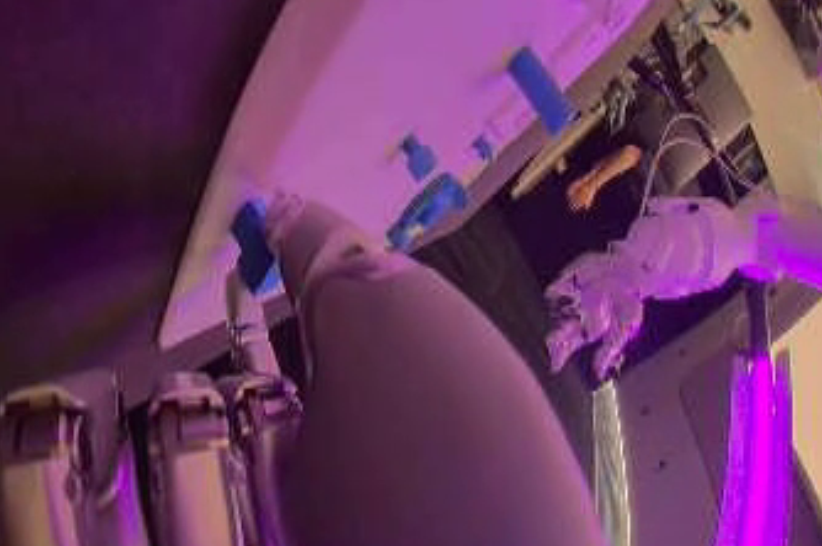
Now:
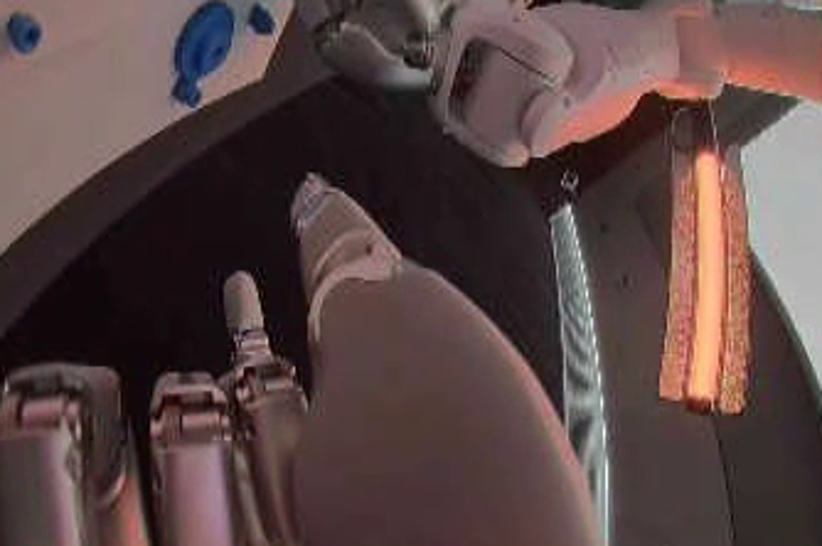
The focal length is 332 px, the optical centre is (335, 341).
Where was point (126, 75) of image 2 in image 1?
[383, 209]
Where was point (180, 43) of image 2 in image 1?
[418, 197]
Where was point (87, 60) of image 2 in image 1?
[383, 187]
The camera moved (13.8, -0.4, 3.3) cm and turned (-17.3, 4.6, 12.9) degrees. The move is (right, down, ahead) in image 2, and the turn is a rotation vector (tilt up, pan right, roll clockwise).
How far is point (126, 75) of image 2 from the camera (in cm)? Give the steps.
Same point in image 1: (383, 209)
Lens distortion: too large to triangulate
Depth by eye ≈ 17.6 cm
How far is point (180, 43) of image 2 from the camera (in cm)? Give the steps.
Same point in image 1: (418, 197)
Lens distortion: too large to triangulate
Depth by eye ≈ 20.0 cm
